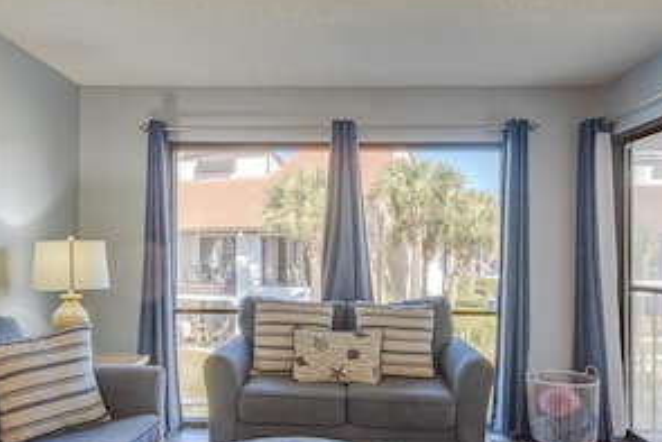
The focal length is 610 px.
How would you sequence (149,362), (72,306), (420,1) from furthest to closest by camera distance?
(149,362)
(72,306)
(420,1)

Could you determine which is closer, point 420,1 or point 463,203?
point 420,1

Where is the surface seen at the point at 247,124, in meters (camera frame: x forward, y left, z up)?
(4.47, 0.60, 0.69)

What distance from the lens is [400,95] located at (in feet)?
14.7

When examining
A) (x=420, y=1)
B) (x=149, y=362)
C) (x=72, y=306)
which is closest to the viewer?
(x=420, y=1)

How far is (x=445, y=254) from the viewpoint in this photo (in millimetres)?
4511

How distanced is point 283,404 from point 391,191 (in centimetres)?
187

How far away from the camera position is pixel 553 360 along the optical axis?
4335 millimetres

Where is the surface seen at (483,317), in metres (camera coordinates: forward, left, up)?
(4.53, -1.14, -0.73)

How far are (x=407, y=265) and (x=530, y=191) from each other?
103 cm

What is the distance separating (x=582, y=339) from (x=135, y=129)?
138 inches

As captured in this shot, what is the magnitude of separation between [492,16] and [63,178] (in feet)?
9.71

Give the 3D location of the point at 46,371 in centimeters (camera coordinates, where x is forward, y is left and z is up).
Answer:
(264, 124, -66)

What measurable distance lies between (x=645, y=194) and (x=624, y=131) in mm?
449

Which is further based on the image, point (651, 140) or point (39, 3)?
point (651, 140)

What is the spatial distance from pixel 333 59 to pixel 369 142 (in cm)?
81

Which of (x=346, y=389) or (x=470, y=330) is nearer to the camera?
(x=346, y=389)

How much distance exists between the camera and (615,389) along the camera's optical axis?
3967 millimetres

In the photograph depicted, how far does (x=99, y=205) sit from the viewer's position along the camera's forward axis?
14.7 feet

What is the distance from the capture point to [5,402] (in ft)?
8.26

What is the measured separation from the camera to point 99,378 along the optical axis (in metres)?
2.90

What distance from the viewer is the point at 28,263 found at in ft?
12.1

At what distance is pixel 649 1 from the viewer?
2.92 m
